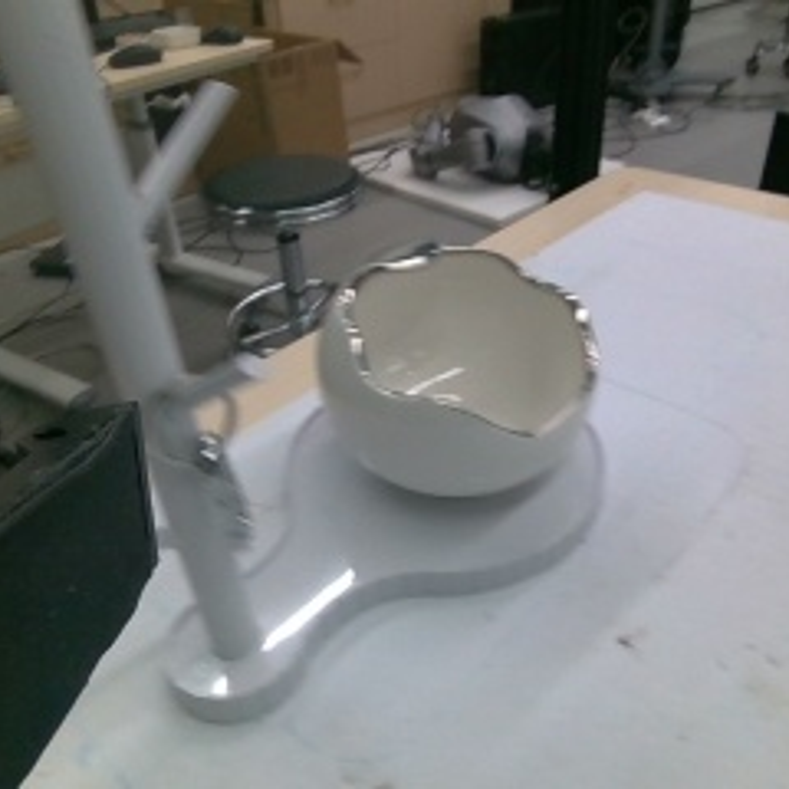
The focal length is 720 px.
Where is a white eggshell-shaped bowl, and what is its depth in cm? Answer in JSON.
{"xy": [458, 340], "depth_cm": 38.8}
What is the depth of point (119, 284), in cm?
19.1
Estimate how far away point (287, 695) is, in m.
0.28
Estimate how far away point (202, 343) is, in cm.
174.1
